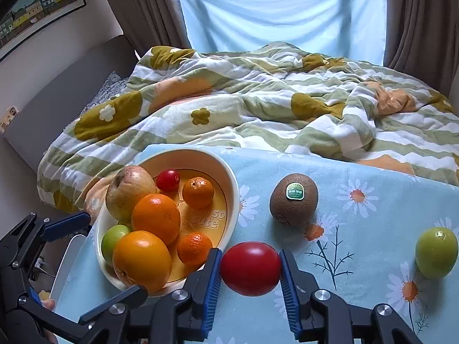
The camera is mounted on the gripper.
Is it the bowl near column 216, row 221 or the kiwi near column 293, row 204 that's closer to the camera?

the kiwi

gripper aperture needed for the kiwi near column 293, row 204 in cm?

around 4.8 cm

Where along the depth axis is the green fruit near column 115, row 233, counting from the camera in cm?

around 19.4 cm

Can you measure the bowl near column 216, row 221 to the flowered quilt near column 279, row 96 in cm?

around 54.0 cm

